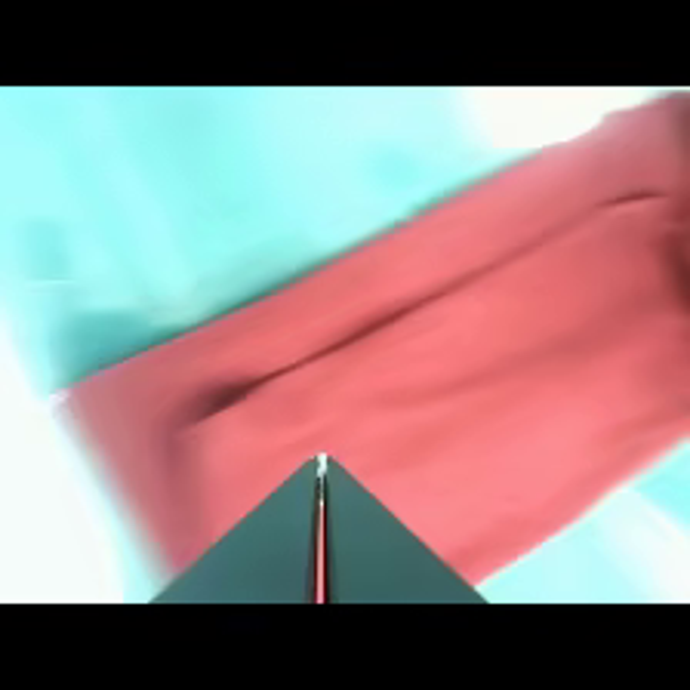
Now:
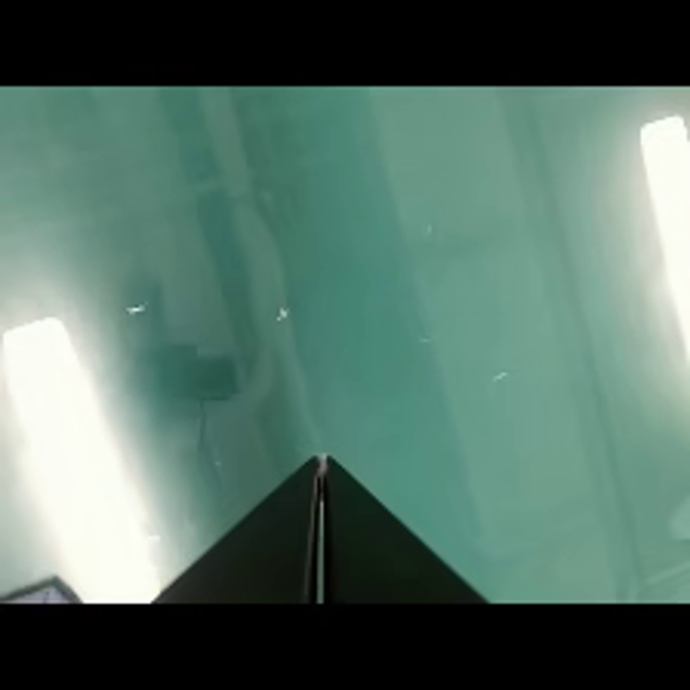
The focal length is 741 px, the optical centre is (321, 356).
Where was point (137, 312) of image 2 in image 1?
out of view
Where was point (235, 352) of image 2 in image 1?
out of view
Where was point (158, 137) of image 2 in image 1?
out of view
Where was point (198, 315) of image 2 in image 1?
out of view
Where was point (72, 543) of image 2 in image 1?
out of view
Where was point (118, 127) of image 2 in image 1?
out of view
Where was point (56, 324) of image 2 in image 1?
out of view
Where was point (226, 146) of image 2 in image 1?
out of view
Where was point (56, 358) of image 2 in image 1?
out of view
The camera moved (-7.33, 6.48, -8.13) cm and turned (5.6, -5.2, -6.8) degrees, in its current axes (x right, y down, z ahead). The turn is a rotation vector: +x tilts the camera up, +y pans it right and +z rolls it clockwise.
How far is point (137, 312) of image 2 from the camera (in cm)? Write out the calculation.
Match in image 1: out of view, so can't triangulate
Estimated depth ≈ 39.1 cm
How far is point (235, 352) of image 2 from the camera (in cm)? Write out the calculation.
Match in image 1: out of view, so can't triangulate
Estimated depth ≈ 40.4 cm
